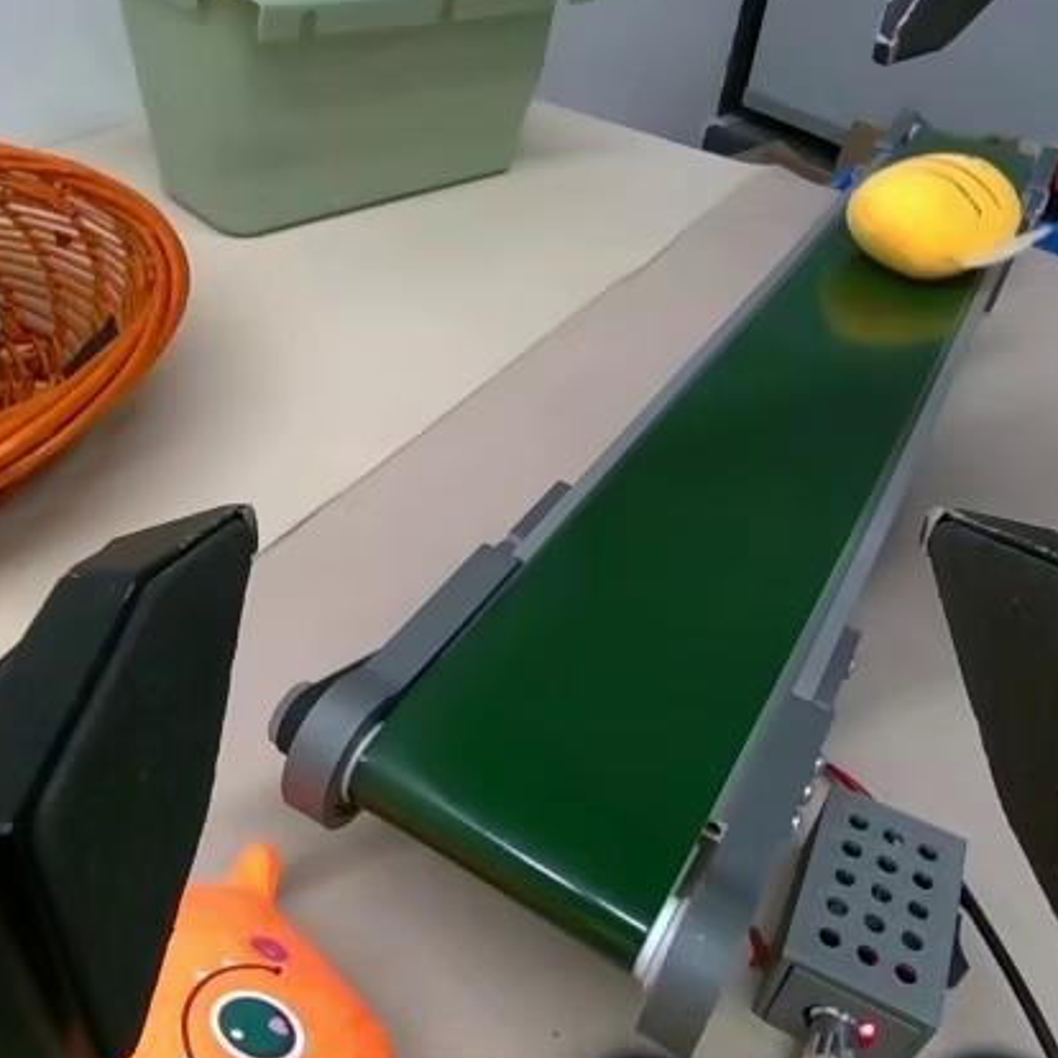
The camera sees the small yellow oval plush seen at [939, 218] at a depth of 46 cm.
The breadth of the small yellow oval plush seen at [939, 218] is about 8 cm.
The z-distance from the camera to the orange plush seen at [251, 1000] is 21 cm.
